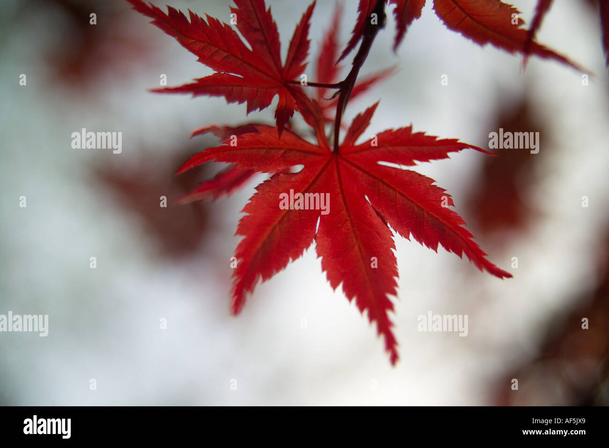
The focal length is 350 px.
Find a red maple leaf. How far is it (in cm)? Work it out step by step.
Pixel: (345, 211)
Endpoints: (181, 170), (510, 275)
Apparent span = √((510 − 181)² + (275 − 170)²) = 345 px
Actual span ≈ 7.5 cm
Depth = focal length × actual span / apparent span = 350 × 7.5 / 345 = 7.6 cm
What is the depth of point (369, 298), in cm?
7.5
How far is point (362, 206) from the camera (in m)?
0.08
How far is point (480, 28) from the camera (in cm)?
7.0
